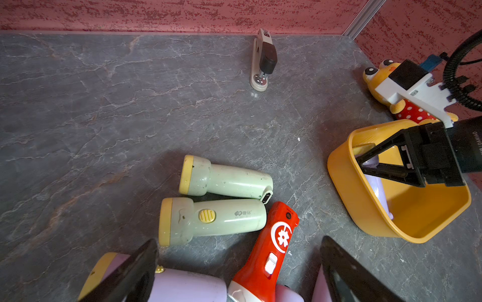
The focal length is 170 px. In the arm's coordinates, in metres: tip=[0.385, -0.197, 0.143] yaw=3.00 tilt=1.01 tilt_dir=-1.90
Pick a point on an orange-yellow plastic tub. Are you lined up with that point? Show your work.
Orange-yellow plastic tub: at (424, 209)
Where the gripper would land, going straight down: (208, 249)
Offset right in the image ≈ 0.358 m
Offset up in the image ≈ 0.056 m
Image right, in the arm's axes = (cos(yaw), sin(yaw)) = (cos(3.00), sin(3.00)) = (-0.990, 0.141)
Image up, in the arm's axes = (-sin(yaw), cos(yaw)) = (-0.141, -0.990)
Move = offset right × image right + offset up × image up = 0.358 × (-0.990, 0.141) + 0.056 × (-0.141, -0.990) = (-0.362, -0.005) m
Goal = tip + move = (0.385, -0.197) + (-0.362, -0.005) = (0.023, -0.202) m
Distance to move = √((-0.362)² + (-0.005)²) = 0.362 m
Lined up (within 0.02 m)? 0.362 ≥ 0.02, so no
